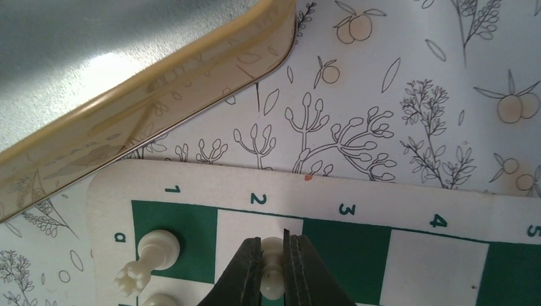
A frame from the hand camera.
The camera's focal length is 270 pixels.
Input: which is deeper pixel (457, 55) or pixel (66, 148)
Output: pixel (457, 55)
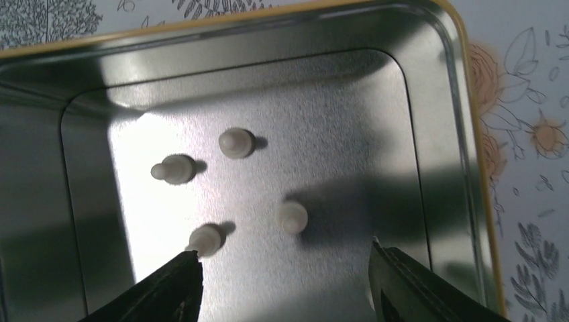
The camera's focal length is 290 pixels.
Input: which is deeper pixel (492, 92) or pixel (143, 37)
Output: pixel (492, 92)
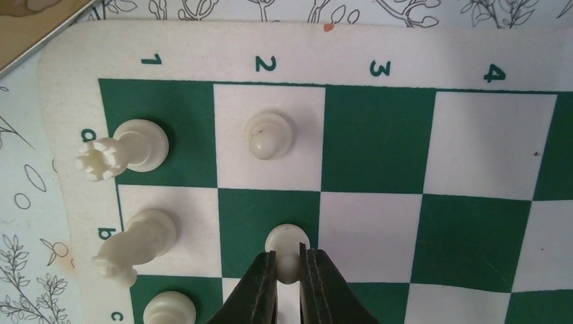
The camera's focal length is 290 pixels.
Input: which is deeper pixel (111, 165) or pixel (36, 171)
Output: pixel (36, 171)
